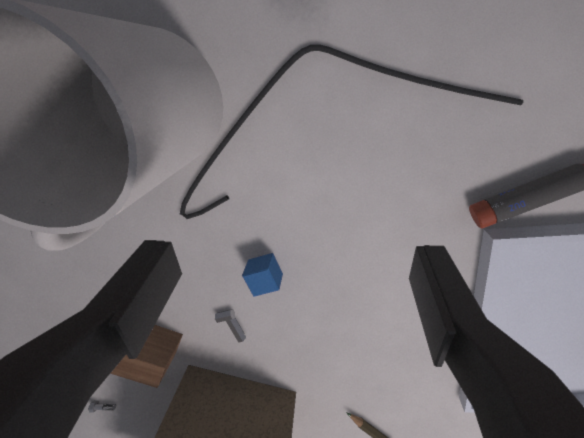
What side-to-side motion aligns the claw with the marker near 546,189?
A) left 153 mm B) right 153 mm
B)
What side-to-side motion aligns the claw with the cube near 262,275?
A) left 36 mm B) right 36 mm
A)
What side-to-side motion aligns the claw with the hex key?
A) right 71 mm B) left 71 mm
B)
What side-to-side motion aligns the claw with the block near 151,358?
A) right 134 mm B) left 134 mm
B)
